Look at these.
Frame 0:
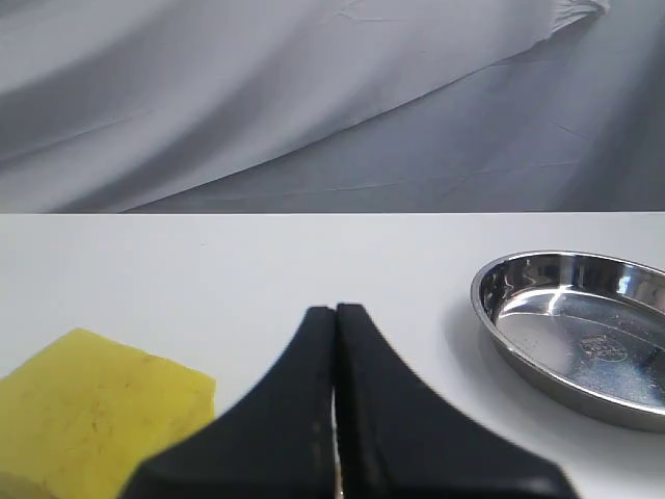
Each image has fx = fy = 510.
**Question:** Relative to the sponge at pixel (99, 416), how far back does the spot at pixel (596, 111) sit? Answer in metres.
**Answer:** The depth of the spot at pixel (596, 111) minus the depth of the sponge at pixel (99, 416) comes out to 0.838 m.

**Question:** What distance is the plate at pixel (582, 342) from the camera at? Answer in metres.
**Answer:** The scene depth at the plate at pixel (582, 342) is 0.435 m.

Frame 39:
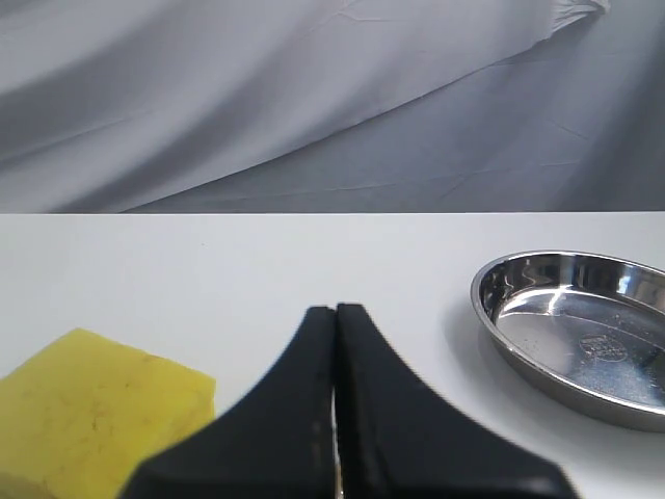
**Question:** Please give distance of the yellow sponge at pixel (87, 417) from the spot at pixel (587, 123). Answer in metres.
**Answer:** From the yellow sponge at pixel (87, 417) to the spot at pixel (587, 123) it is 1.144 m.

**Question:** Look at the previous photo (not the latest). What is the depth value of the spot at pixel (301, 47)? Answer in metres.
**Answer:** Measured from the camera, the spot at pixel (301, 47) is 1.008 m away.

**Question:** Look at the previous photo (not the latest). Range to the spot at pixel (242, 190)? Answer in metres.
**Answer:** The range from the camera to the spot at pixel (242, 190) is 1.127 m.

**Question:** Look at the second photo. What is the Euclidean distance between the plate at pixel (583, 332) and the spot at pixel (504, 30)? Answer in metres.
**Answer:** Taking depth into account, the plate at pixel (583, 332) and the spot at pixel (504, 30) are 0.776 m apart.

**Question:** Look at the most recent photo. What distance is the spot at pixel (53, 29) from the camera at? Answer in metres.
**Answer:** Looking through the camera, the spot at pixel (53, 29) is about 0.946 m away.

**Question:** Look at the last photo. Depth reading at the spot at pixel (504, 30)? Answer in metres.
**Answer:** Looking through the camera, the spot at pixel (504, 30) is about 1.039 m away.

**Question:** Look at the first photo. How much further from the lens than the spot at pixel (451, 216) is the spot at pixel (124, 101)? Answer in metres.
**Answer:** The depth of the spot at pixel (124, 101) minus the depth of the spot at pixel (451, 216) comes out to 0.339 m.

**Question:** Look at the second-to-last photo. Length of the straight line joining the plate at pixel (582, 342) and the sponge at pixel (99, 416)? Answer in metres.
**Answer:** The segment joining the plate at pixel (582, 342) and the sponge at pixel (99, 416) has a length of 0.371 m.

